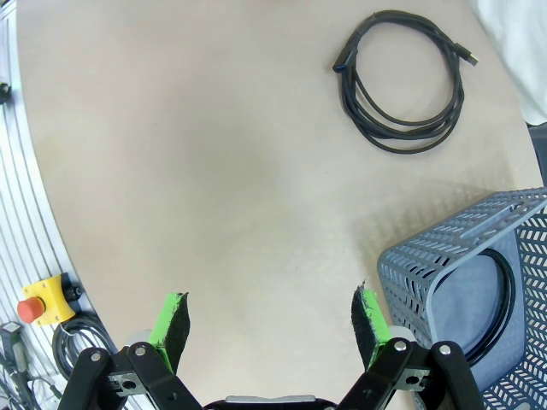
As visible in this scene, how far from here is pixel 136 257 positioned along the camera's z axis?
0.299 metres

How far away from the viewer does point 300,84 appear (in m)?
0.297

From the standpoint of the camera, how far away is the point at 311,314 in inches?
12.24

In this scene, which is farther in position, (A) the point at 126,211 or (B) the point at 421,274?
(A) the point at 126,211

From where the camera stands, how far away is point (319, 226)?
0.306 meters

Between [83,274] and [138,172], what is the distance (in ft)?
0.439

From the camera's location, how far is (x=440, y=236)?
262 mm

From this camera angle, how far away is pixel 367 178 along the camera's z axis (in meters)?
0.305

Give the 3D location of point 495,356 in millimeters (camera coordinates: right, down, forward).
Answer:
(317, 208, 324)

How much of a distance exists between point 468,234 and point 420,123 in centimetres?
12.8

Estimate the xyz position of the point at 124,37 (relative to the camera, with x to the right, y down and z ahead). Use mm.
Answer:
(-170, -199, 285)

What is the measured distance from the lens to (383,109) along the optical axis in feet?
0.992

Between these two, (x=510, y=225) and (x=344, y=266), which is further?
(x=344, y=266)

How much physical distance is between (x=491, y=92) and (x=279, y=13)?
0.283 m

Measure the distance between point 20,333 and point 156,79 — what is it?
1.813 ft

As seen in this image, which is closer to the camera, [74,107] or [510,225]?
[510,225]

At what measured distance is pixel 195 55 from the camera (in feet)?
0.953
